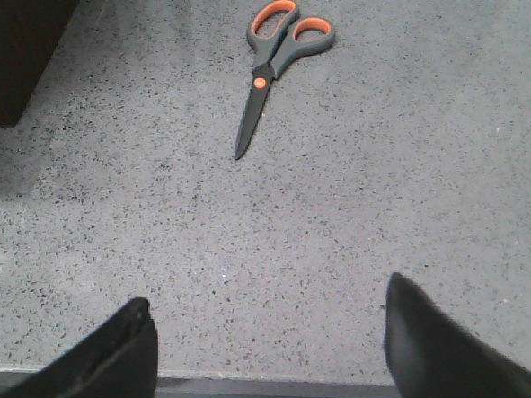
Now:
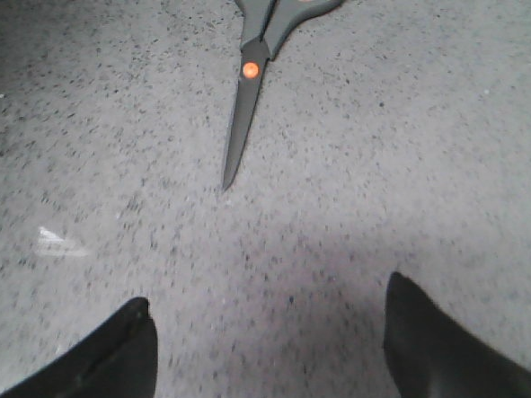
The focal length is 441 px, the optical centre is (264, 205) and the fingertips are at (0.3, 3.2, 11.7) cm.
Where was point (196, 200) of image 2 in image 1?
[214, 165]
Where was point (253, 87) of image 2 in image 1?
[262, 94]
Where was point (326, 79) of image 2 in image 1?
[318, 93]
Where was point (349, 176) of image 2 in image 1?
[337, 155]
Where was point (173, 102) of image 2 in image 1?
[200, 102]
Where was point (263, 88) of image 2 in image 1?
[269, 97]
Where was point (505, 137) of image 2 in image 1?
[460, 135]
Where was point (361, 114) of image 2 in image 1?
[345, 116]
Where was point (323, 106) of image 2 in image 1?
[316, 110]
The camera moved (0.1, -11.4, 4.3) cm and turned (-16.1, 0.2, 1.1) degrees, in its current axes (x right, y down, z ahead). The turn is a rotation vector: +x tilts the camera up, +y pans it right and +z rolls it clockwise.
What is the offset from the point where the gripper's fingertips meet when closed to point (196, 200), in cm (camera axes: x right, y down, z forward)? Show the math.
Same point in image 1: (214, 165)
Lens distortion: small
Corrected for the turn = (214, 165) rotated by (16.1, -0.2, -1.1) degrees = (207, 34)
Shift in y = 34 - 200 = -166 px
Pixels from centre = 34 - 205 = -171 px
Depth = (focal length * move down - pixels from centre * move ahead) / shift = (441 * (-11.4) - (-171) * 4.3) / (-166) = (-5027.4 - (-735.3)) / (-166) = -4292.1 / (-166) = 25.9 cm
Right of the camera = (x - centre x) * depth / focal length = (196 - 264) * 25.9 / 441 = -4.0 cm
Down from the camera = (y - centre y) * depth / focal length = (200 - 205) * 25.9 / 441 = -0.3 cm
Offset = (right, down, depth) - fingertips = (-4.0, -0.3, 25.9) - (0.3, 3.2, 11.7) = (-4.3, -3.5, 14.2) cm
Is that point where the fingertips would close? no
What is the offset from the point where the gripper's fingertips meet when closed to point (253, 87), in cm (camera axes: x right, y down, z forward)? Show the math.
Same point in image 1: (262, 94)
Lens distortion: small
Corrected for the turn = (262, 94) rotated by (16.1, -0.2, -1.1) degrees = (256, -52)
Shift in y = -52 - 87 = -139 px
Pixels from centre = -52 - 205 = -257 px
Depth = (focal length * move down - pixels from centre * move ahead) / shift = (441 * (-11.4) - (-257) * 4.3) / (-139) = (-5027.4 - (-1105.1)) / (-139) = -3922.3 / (-139) = 28.2 cm
Right of the camera = (x - centre x) * depth / focal length = (253 - 264) * 28.2 / 441 = -0.7 cm
Down from the camera = (y - centre y) * depth / focal length = (87 - 205) * 28.2 / 441 = -7.5 cm
Offset = (right, down, depth) - fingertips = (-0.7, -7.5, 28.2) - (0.3, 3.2, 11.7) = (-1.0, -10.7, 16.5) cm
Is that point where the fingertips would close? no
